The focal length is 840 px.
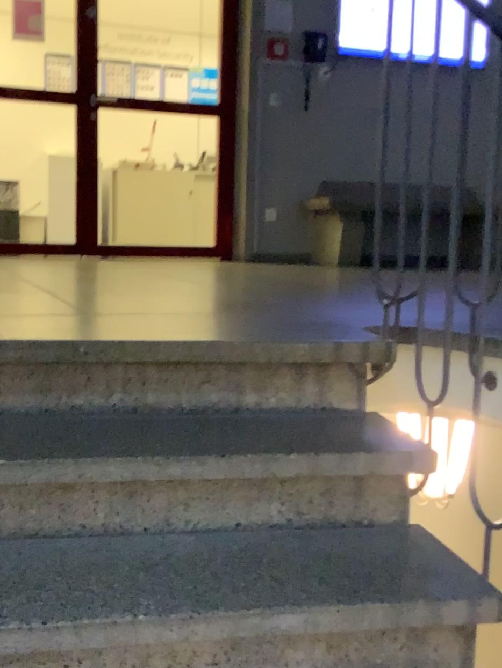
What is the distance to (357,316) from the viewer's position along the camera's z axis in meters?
2.26

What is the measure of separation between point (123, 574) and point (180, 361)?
0.56 metres

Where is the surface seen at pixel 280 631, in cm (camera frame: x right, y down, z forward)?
(5, 48, 136)

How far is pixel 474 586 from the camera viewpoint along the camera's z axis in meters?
1.49

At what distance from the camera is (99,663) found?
134cm

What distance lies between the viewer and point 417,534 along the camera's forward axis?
166 centimetres

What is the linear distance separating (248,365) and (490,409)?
0.58 metres

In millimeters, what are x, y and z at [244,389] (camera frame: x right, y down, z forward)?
(-15, 126, 1911)

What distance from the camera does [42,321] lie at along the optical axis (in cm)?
204

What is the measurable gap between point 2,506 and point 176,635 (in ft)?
1.49

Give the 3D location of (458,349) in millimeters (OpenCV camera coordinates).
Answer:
(476, 35, 1959)

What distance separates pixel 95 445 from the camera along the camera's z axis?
163cm

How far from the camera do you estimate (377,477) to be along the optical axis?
168 cm

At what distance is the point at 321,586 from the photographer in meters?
1.44

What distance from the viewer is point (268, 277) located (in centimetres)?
336
